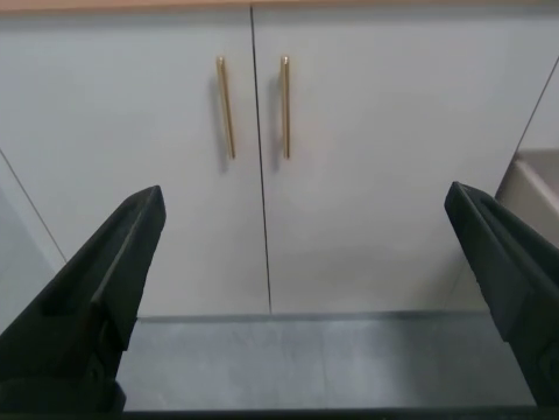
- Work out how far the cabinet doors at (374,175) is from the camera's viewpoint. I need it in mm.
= 617
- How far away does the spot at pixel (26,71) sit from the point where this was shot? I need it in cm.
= 48.0
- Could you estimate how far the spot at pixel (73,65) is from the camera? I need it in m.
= 0.478
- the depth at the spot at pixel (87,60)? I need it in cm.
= 47.4
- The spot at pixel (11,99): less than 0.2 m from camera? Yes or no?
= no
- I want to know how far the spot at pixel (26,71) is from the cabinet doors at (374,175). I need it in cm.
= 50.5
